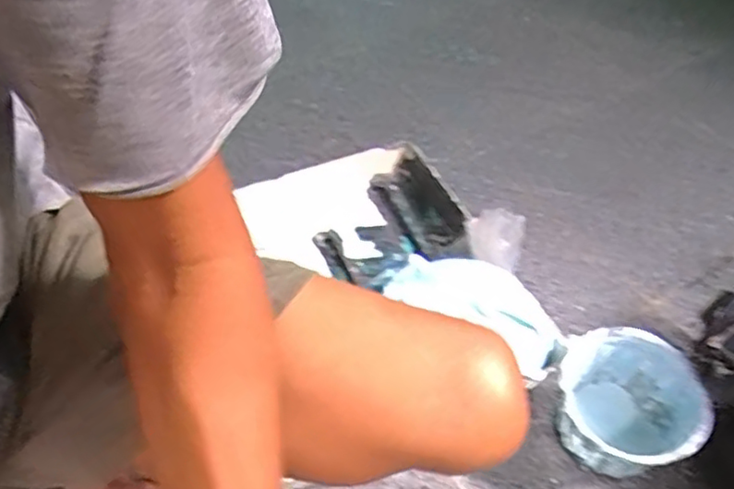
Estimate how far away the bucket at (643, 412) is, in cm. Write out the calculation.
Edge pixels: (555, 415), (714, 415)
Physical size ≈ 14.4 cm
Size in pixels = 714 - 555 = 159 px
Focal length ≈ 640 px
Depth = focal length * physical size / size in pixels = 640 * 14.4 / 159 = 58.0 cm
